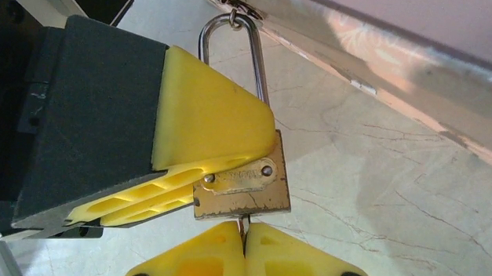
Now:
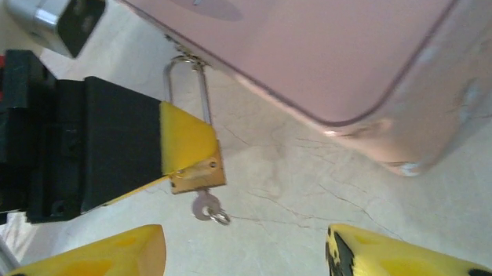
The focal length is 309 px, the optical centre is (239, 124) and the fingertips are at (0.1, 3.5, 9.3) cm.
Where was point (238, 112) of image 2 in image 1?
[274, 84]
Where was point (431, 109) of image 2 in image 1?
out of view
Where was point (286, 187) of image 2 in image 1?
[344, 191]
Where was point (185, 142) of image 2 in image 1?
[208, 118]
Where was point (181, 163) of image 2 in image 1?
[195, 152]
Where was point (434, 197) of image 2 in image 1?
out of view
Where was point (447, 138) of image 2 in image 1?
out of view
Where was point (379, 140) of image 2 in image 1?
out of view
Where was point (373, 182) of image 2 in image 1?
[490, 198]
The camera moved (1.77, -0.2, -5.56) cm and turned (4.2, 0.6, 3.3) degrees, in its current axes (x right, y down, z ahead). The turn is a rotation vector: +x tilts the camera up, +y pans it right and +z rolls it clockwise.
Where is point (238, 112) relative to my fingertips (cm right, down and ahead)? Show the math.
Match in image 1: (274, 84)
Lens distortion: small
With the camera's turn undone = (274, 84) rotated by (-4.2, -0.6, -3.3) degrees = (269, 105)
Shift in x = 269 - 238 = 31 px
Pixels from centre = 269 - 239 = 30 px
Depth = (focal length * move right - pixels from centre * move ahead) / shift = (309 * 1.77 - 30 * (-5.56)) / 31 = (546.93 - (-166.8)) / 31 = 713.73 / 31 = 23.0 cm
Right of the camera = (x - centre x) * depth / focal length = (238 - 239) * 23.0 / 309 = -0.1 cm
Down from the camera = (y - centre y) * depth / focal length = (112 - 124) * 23.0 / 309 = -0.9 cm
From the fingertips = (right, down, depth) - fingertips = (-0.1, -0.9, 23.0) - (0.1, 3.5, 9.3) = (-0.2, -4.4, 13.7) cm
Between the fingers? no
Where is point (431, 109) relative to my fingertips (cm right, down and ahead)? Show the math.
Match in image 1: out of view, so can't triangulate
Depth ~ 10.6 cm
Right of the camera = (x - centre x) * depth / focal length = (431 - 239) * 10.6 / 309 = 6.6 cm
Down from the camera = (y - centre y) * depth / focal length = (109 - 124) * 10.6 / 309 = -0.5 cm
From the fingertips = (right, down, depth) - fingertips = (6.6, -0.5, 10.6) - (0.1, 3.5, 9.3) = (6.5, -4.0, 1.3) cm
Between the fingers? no
